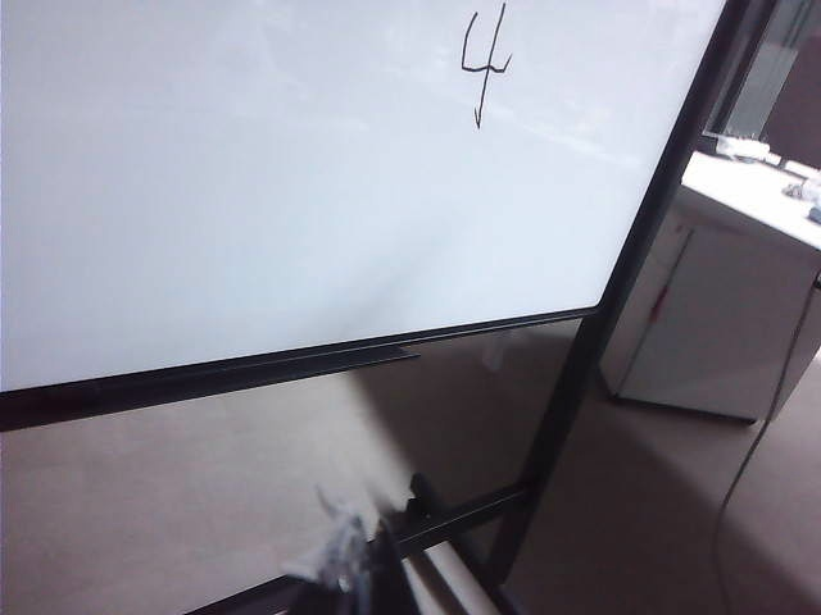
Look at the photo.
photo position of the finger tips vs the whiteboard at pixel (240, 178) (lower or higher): Lower.
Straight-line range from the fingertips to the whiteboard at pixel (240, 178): 14.8 inches.
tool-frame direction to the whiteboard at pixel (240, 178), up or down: Down.
